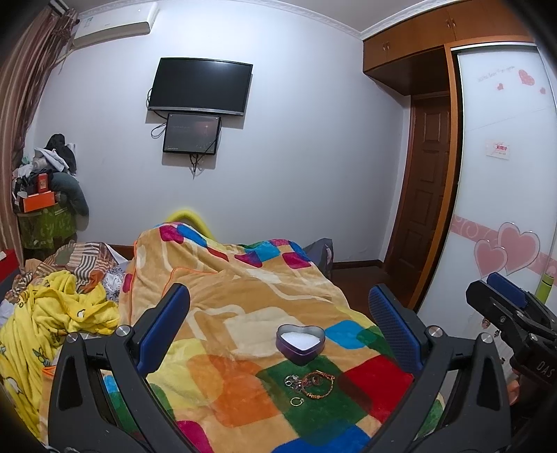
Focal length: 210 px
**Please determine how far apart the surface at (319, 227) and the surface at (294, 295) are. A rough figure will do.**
1.4 metres

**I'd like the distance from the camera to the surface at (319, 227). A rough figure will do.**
1.9 metres

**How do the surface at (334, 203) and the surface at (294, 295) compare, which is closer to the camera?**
the surface at (294, 295)

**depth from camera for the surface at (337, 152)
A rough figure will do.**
1.8 metres

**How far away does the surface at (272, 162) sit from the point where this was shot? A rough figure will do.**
1.6 metres

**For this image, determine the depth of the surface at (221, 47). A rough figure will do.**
1.2 metres

